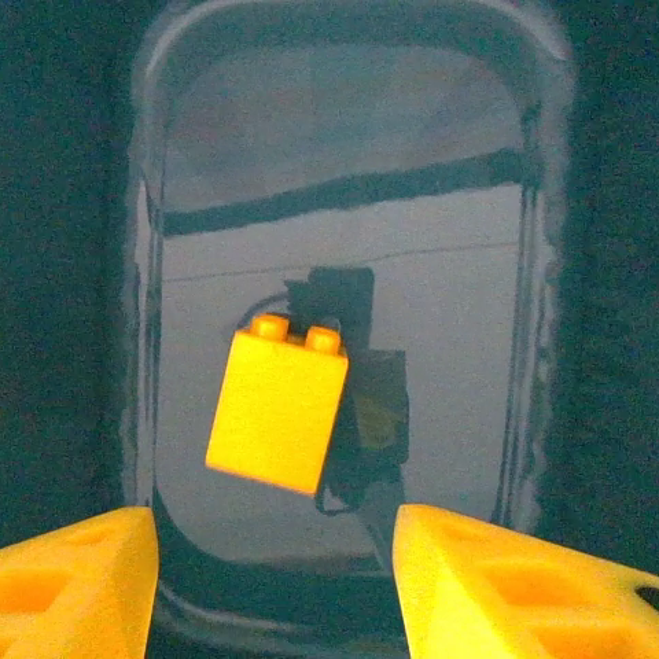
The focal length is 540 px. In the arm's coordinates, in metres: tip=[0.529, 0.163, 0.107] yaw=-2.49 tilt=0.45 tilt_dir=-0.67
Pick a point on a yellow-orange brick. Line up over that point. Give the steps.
Yellow-orange brick: at (279, 408)
Spot straight below the gripper: (296, 456)
Gap right in the image ~ -0.005 m
Gap up in the image ~ 0.012 m
Image right, in the arm's axes = (cos(yaw), sin(yaw)) = (cos(-2.49), sin(-2.49)) = (-0.795, -0.606)
Image up, in the arm's axes = (-sin(yaw), cos(yaw)) = (0.606, -0.795)
Move = gap right * image right + gap up * image up = -0.005 * (-0.795, -0.606) + 0.012 * (0.606, -0.795) = (0.011, -0.007) m
New position = tip + move = (0.529, 0.163) + (0.011, -0.007) = (0.540, 0.156) m
Length of the move = sqrt(0.011**2 + (-0.007)**2) = 0.013 m
Lined up to begin with (within 0.02 m)? 0.013 < 0.02, so yes
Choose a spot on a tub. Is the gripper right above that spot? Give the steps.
Tub: at (192, 343)
Spot straight below the gripper: (296, 456)
Gap right in the image ~ -0.037 m
Gap up in the image ~ 0.029 m
Image right, in the arm's axes = (cos(yaw), sin(yaw)) = (cos(-2.49), sin(-2.49)) = (-0.795, -0.606)
Image up, in the arm's axes = (-sin(yaw), cos(yaw)) = (0.606, -0.795)
Move = gap right * image right + gap up * image up = -0.037 * (-0.795, -0.606) + 0.029 * (0.606, -0.795) = (0.047, -0.001) m
New position = tip + move = (0.529, 0.163) + (0.047, -0.001) = (0.576, 0.162) m
Length of the move = sqrt(0.047**2 + (-0.001)**2) = 0.047 m
Lined up (within 0.02 m)? 0.047 >= 0.02, so no
